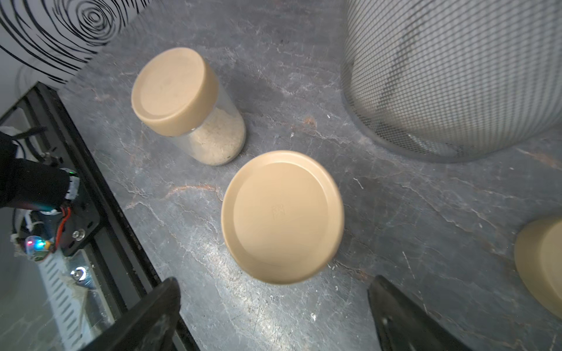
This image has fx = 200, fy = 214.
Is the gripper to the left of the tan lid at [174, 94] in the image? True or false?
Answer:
false
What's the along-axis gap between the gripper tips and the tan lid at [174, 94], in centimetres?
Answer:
12.9cm
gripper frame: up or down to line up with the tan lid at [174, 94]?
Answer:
up
